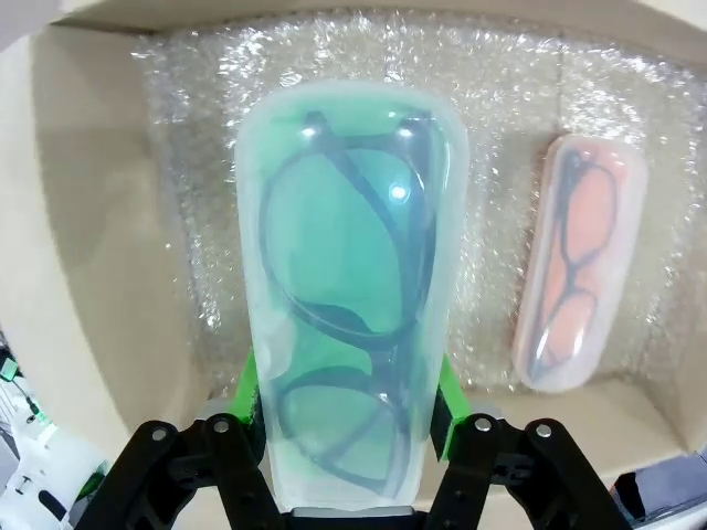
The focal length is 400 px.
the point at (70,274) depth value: 135 mm.
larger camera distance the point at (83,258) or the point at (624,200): The point at (624,200).
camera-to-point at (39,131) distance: 108 mm.
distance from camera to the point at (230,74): 186 mm.
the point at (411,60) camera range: 183 mm.
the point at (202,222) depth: 222 mm.
